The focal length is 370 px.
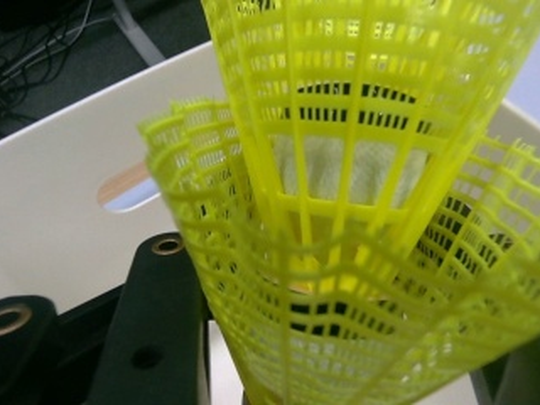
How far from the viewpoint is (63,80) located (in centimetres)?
144.9

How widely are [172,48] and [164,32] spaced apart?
0.116m

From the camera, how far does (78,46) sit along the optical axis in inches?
61.03

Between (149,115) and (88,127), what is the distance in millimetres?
23

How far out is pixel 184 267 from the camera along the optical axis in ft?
0.259

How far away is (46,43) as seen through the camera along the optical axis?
157.7 cm

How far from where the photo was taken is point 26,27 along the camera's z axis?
1.598m

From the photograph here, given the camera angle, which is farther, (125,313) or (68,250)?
(68,250)

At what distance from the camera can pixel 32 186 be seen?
0.471ft

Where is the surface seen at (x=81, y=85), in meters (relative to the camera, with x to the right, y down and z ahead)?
(-0.707, -0.443, 1.424)

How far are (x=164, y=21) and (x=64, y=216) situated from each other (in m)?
1.677

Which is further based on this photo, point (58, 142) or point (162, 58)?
point (162, 58)

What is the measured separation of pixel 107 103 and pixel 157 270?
0.292ft

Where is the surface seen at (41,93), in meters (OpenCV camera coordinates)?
(-0.850, -0.407, 1.417)

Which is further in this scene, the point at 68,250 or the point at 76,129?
the point at 68,250

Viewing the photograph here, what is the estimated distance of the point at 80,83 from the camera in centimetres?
142.9

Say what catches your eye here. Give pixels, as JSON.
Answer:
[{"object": "yellow mesh", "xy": [375, 253]}]

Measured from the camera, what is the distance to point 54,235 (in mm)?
158
